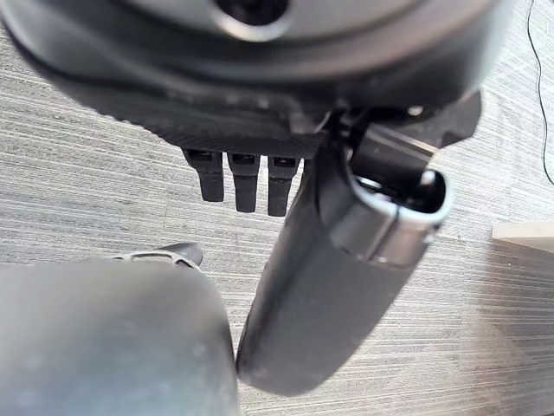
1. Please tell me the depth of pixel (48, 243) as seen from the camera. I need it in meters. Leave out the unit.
0.539
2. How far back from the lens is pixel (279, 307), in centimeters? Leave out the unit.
7.4
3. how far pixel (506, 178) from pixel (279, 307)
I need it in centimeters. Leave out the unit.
136.9
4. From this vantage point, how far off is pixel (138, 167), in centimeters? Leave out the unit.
60.5
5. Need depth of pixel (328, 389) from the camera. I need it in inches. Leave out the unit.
28.6
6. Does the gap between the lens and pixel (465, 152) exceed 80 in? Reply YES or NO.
NO
